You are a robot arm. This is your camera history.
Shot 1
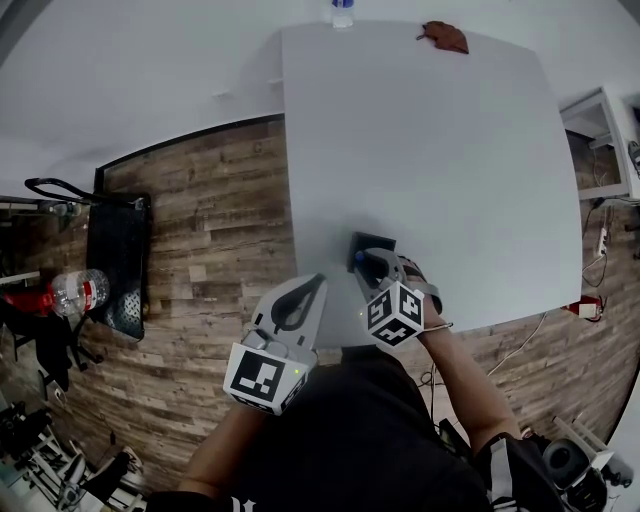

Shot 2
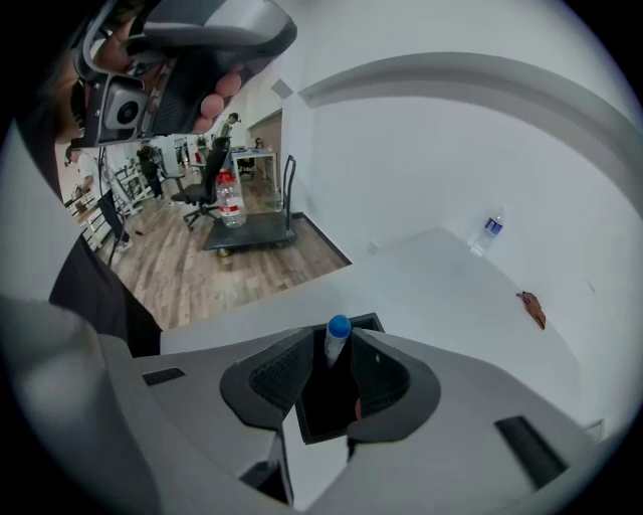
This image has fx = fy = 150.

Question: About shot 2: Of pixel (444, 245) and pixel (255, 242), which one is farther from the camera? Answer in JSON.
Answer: {"value": "pixel (255, 242)"}

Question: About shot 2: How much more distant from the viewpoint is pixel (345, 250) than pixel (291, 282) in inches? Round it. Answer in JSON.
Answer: {"value_in": 8}

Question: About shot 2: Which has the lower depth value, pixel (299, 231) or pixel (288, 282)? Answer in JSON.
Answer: {"value": "pixel (288, 282)"}

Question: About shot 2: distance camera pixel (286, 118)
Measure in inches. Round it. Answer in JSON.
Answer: {"value_in": 47}

